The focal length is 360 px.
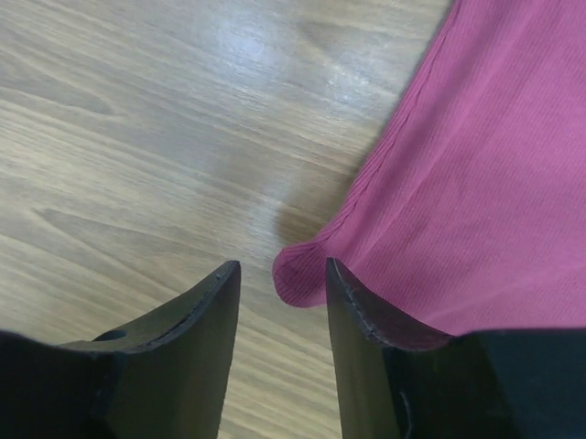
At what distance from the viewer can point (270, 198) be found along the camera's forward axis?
0.184 m

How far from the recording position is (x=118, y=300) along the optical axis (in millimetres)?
217

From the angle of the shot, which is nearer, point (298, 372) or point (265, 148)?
point (265, 148)

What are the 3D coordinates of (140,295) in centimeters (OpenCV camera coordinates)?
(-9.1, 4.4, 21.3)

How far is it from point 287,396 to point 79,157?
0.592 ft

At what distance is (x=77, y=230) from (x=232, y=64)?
0.433 feet

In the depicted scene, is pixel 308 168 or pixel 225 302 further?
pixel 308 168

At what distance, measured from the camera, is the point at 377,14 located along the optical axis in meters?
0.155

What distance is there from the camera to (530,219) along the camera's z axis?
6.43 inches

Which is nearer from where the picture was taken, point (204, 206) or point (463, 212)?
point (463, 212)

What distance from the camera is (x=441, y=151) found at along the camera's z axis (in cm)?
16.2

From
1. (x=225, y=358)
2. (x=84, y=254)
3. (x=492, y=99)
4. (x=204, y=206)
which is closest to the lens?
(x=225, y=358)

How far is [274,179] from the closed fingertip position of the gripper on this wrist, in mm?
52

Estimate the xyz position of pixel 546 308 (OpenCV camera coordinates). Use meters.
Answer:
(0.121, 0.042, 0.172)

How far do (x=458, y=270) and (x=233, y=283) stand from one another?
0.370ft

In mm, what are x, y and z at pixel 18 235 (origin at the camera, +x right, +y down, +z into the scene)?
(-169, 8, 219)

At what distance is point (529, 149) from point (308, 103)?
0.328ft

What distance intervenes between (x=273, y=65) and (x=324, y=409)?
189mm

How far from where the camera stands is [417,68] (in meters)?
0.157

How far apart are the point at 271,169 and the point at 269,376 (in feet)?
0.395

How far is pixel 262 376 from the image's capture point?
0.694 feet

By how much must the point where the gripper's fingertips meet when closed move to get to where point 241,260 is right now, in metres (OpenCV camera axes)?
(-0.024, 0.001, 0.046)

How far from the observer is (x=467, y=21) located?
0.489 ft

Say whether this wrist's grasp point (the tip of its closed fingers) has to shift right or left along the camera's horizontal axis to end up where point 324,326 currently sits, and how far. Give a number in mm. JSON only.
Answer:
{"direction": "right", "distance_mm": 21}

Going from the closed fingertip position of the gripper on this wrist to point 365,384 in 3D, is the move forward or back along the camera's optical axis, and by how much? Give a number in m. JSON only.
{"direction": "back", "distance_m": 0.089}

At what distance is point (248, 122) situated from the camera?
6.94 inches

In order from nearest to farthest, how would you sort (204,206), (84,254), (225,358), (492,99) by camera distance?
(225,358) → (492,99) → (204,206) → (84,254)
